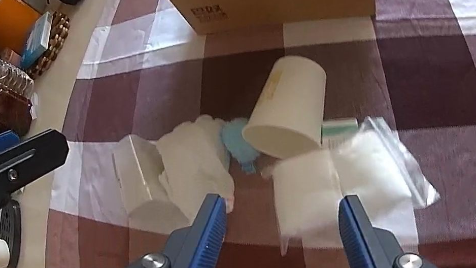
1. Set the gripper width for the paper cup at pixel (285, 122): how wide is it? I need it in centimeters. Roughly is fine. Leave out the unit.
5
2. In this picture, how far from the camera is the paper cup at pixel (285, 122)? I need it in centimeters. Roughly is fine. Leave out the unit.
23
